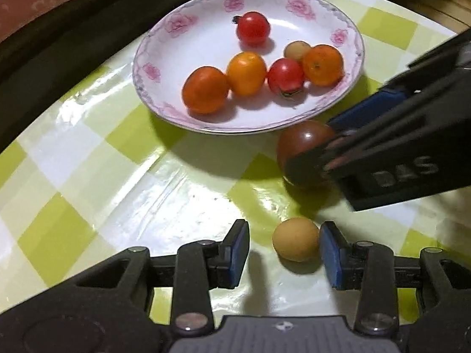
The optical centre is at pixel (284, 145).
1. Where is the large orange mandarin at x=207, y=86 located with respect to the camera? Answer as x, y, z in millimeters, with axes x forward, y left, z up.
(201, 50, 44)
